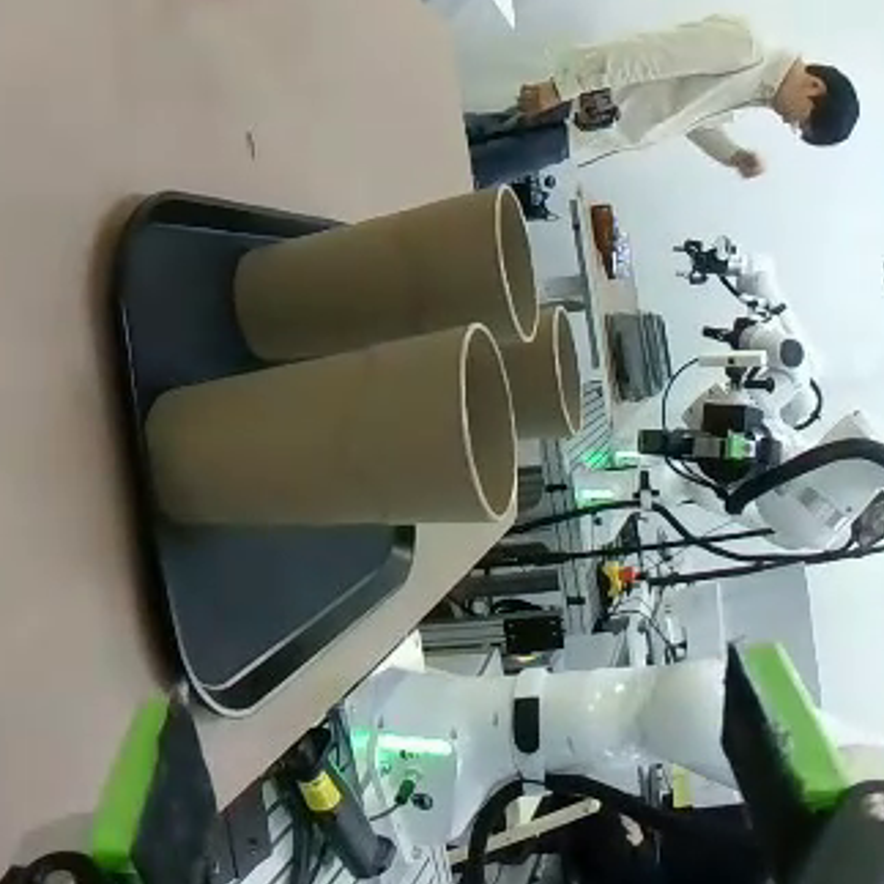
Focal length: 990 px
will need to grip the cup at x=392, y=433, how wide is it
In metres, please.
0.071 metres

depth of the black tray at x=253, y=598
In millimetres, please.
510 millimetres

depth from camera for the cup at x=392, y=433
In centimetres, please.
38.5 centimetres

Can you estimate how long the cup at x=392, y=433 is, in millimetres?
168 millimetres

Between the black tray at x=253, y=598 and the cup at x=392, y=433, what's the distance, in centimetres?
18.5 centimetres

